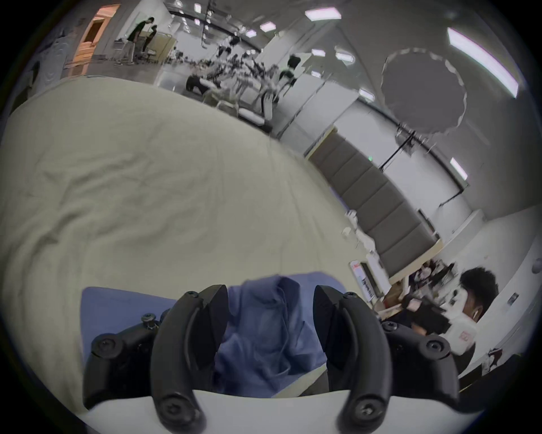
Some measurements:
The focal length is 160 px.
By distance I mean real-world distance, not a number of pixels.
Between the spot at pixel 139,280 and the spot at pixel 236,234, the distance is 17.0cm.
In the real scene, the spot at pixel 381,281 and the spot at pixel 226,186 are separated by 74.1cm, point to point.
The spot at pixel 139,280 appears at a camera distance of 12.7cm.
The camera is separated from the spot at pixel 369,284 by 48.6cm.
